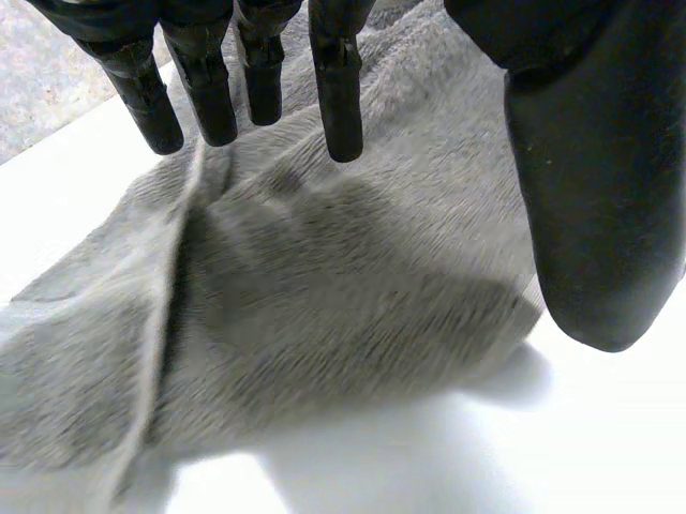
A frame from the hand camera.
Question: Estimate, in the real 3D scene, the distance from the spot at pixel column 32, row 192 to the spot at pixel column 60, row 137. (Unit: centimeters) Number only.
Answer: 15.6

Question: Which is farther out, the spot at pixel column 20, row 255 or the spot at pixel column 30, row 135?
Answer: spot at pixel column 30, row 135

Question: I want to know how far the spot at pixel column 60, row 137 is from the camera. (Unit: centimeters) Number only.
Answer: 61.9

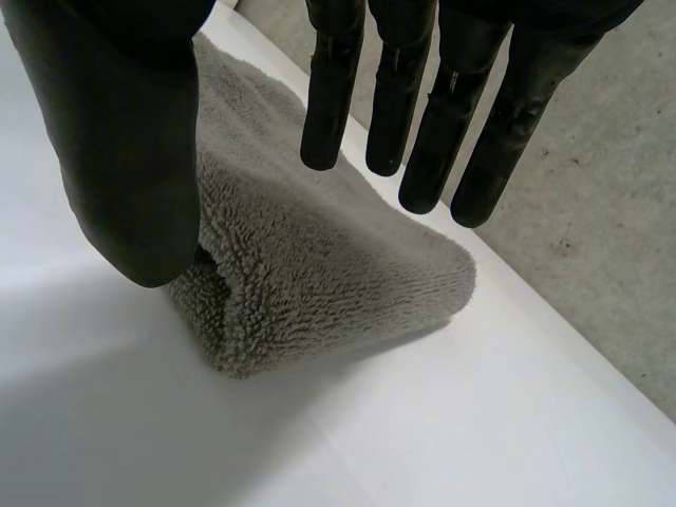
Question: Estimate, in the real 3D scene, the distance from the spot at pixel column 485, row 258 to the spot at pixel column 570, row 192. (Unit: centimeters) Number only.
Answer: 15.6

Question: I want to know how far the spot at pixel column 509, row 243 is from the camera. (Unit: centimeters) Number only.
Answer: 62.6

